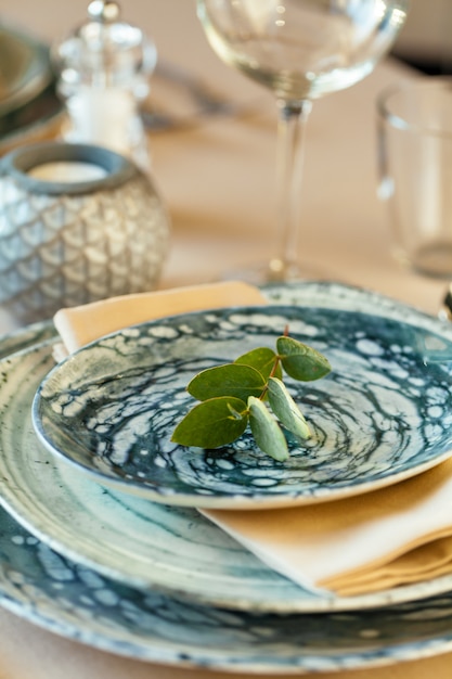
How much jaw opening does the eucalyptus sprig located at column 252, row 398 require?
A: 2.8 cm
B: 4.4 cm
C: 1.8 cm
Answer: B
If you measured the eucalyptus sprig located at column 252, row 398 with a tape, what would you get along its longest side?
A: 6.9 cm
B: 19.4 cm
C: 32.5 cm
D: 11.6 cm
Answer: A
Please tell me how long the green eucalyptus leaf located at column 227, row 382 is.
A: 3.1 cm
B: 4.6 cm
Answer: A
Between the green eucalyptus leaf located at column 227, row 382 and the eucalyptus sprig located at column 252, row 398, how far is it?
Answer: 1.5 cm
